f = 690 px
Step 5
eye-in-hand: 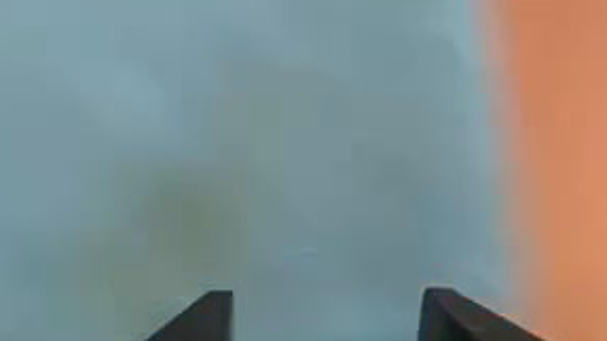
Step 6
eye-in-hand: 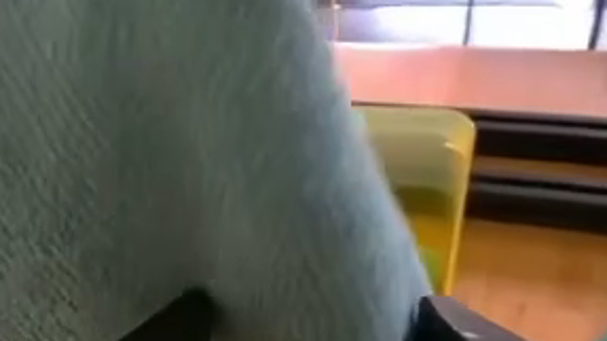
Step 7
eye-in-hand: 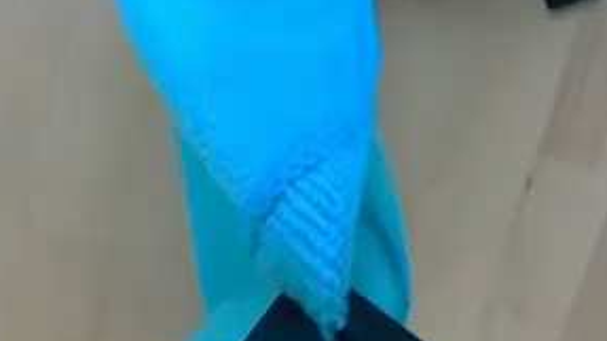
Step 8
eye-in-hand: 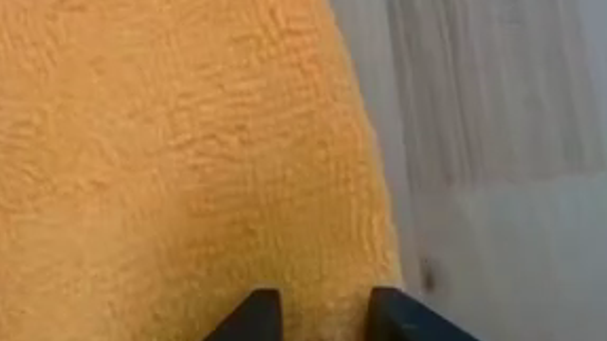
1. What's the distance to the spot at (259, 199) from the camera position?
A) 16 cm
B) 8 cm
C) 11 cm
C) 11 cm
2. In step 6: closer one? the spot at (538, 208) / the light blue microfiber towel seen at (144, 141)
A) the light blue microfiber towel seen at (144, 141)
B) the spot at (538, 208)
A) the light blue microfiber towel seen at (144, 141)
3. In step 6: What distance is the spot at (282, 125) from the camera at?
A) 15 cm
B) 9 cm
B) 9 cm
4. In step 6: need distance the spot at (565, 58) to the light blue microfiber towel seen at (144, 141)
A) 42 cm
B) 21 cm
A) 42 cm
